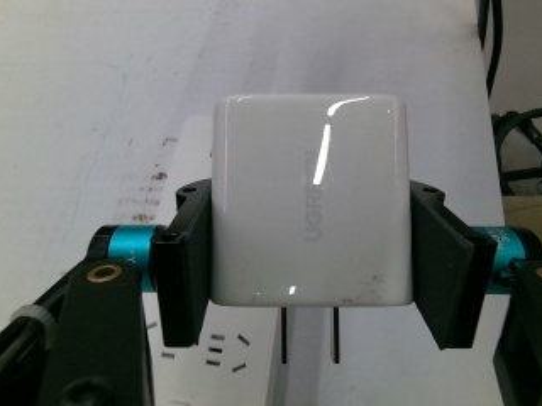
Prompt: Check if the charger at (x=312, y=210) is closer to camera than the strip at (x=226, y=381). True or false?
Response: True.

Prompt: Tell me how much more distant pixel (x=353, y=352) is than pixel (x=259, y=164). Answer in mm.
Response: 134

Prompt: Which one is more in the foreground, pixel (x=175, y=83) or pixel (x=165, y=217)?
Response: pixel (x=165, y=217)

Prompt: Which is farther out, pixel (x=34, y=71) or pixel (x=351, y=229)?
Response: pixel (x=34, y=71)

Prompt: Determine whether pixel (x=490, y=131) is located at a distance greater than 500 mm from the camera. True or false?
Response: False.

